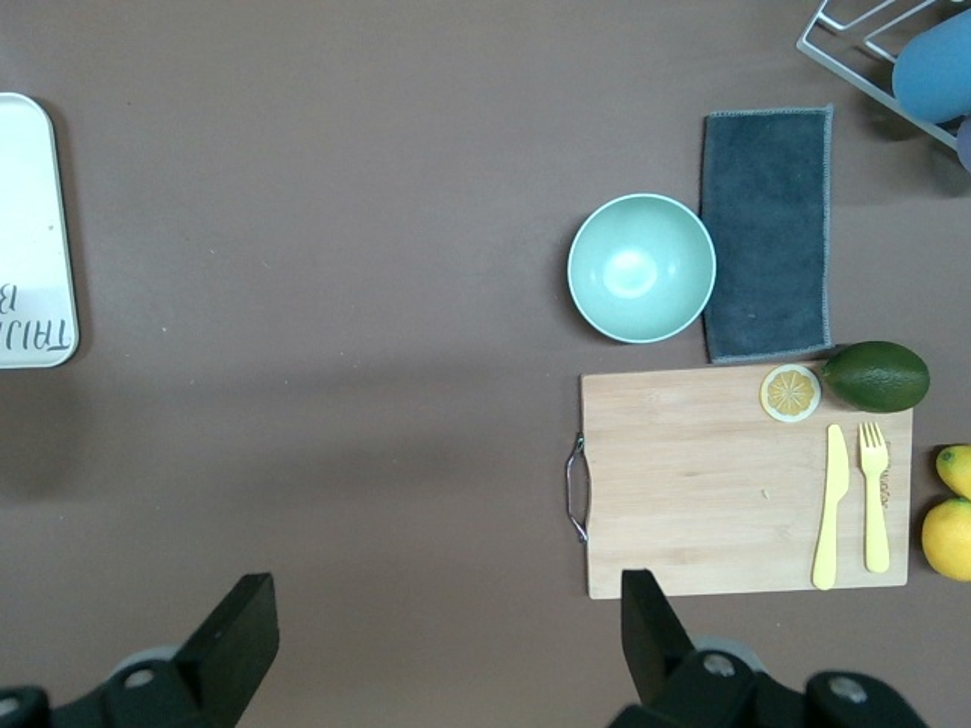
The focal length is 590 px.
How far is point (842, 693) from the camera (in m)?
0.09
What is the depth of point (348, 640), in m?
0.63
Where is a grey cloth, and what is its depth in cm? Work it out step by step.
Pixel: (766, 158)
Edges: (765, 359), (767, 110)
Span in the image = √((767 − 765)² + (359 − 110)²) = 249 px
Real span ≈ 23.8 cm
Depth = focal length × real span / span in the image = 590 × 23.8 / 249 = 56.4 cm
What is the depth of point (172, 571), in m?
0.63
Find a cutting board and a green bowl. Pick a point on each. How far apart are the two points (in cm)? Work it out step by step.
Cutting board: at (706, 486), depth ≈ 58.9 cm
Green bowl: at (642, 254), depth ≈ 56.5 cm
Difference in the image plane ≈ 24.0 cm
Depth difference = 58.9 − 56.5 = 2.4 cm
Straight-line distance = √(difference in the image plane² + depth difference²) = √(24.0² + 2.4²) = 24.1 cm
